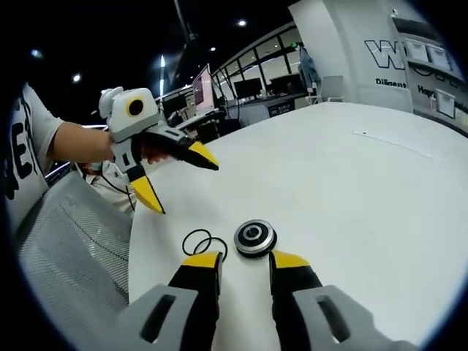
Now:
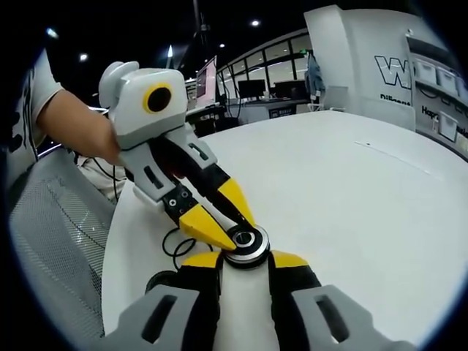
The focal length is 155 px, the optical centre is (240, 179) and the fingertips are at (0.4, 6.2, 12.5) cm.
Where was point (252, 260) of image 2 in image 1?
[261, 250]
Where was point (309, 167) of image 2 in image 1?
[308, 162]
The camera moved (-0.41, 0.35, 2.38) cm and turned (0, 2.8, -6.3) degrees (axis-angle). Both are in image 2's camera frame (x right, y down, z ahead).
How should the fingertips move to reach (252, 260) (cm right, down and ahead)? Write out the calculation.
Same point in image 1: (261, 250)
Lens distortion: small
With the camera's turn undone = (261, 250) rotated by (0, -2.8, 6.3) degrees = (245, 251)
Disparity in y = 251 - 260 = -9 px, too small to triangulate
Estimated depth ≈ 10.9 cm
Right of the camera ≈ 0.9 cm
Down from the camera ≈ 6.3 cm
From the fingertips = (right, down, depth) - fingertips = (0.9, 6.3, 10.9) - (0.4, 6.2, 12.5) = (0.5, 0.1, -1.6) cm
Between the fingers? yes
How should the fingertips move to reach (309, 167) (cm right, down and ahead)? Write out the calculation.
Same point in image 1: (308, 162)
Lens distortion: small
With the camera's turn undone = (308, 162) rotated by (0, -2.8, 6.3) degrees = (301, 169)
Disparity in x = 301 - 309 = -8 px, too small to triangulate
Estimated depth ≈ 24.9 cm
Right of the camera ≈ 11.9 cm
Down from the camera ≈ -2.1 cm
From the fingertips = (right, down, depth) - fingertips = (11.9, -2.1, 24.9) - (0.4, 6.2, 12.5) = (11.5, -8.3, 12.4) cm
Between the fingers? no
